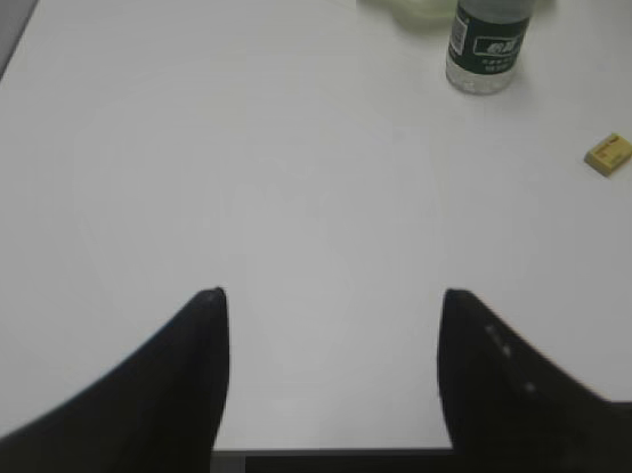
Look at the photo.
> Does the gripper lie to the left of the yellow eraser? (yes/no)
Yes.
> Moving 200 mm along the pointing direction, do the gripper's fingertips overshoot the yellow eraser? (yes/no)
No.
